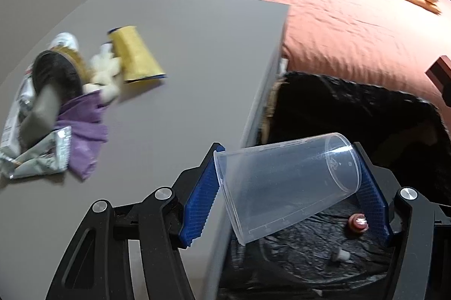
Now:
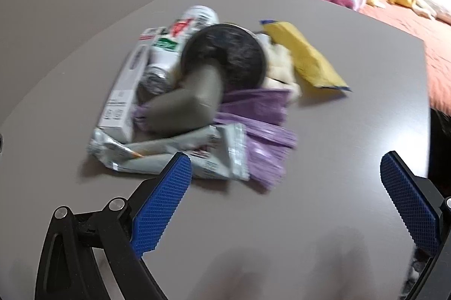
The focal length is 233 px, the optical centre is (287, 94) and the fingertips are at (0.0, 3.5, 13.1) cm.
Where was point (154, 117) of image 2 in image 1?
[22, 133]
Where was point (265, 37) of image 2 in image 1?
[108, 46]
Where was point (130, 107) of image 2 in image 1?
[14, 130]
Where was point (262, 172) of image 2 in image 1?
[79, 164]
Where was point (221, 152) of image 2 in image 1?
[55, 152]
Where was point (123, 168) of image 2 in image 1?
[14, 175]
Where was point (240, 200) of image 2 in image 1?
[68, 189]
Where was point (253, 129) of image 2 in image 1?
[78, 129]
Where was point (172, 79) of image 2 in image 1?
[32, 102]
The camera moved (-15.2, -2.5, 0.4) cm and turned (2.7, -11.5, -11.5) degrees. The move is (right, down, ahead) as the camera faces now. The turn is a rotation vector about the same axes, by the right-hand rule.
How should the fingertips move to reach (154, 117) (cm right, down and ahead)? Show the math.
Match in image 1: (22, 133)
Lens distortion: too large to triangulate
Depth ≈ 16.8 cm
Right of the camera ≈ -10.9 cm
Down from the camera ≈ 1.9 cm
From the fingertips = (right, down, depth) − fingertips = (-10.9, 1.9, 16.8) − (0.0, 3.5, 13.1) = (-10.9, -1.6, 3.7) cm
Between the fingers? no
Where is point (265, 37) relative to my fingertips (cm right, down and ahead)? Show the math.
Match in image 1: (108, 46)
Lens distortion: too large to triangulate
Depth ≈ 28.9 cm
Right of the camera ≈ -2.8 cm
Down from the camera ≈ -7.4 cm
From the fingertips = (right, down, depth) − fingertips = (-2.8, -7.4, 28.9) − (0.0, 3.5, 13.1) = (-2.8, -10.9, 15.8) cm
Between the fingers? no
